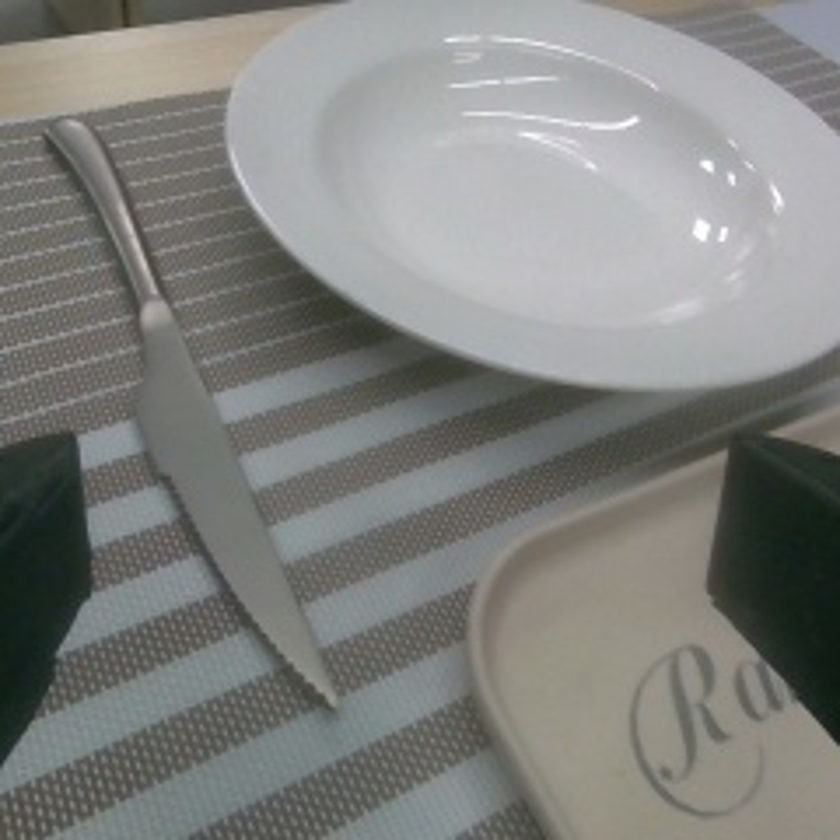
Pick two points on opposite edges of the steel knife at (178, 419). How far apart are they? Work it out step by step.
Physical size ≈ 2.1 cm
Endpoints: (143, 435), (216, 403)
Apparent size = √((216 - 143)² + (435 - 403)²) = 80 px
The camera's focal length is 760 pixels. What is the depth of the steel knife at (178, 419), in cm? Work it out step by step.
Depth = focal length · physical size / apparent size = 760 · 2.1 / 80 = 19.9 cm
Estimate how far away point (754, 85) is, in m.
0.278
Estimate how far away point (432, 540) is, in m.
0.189
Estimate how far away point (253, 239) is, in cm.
25.3
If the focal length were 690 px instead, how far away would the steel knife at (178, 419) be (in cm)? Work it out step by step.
Depth = focal length · physical size / apparent size = 690 · 2.1 / 80 = 18.1 cm
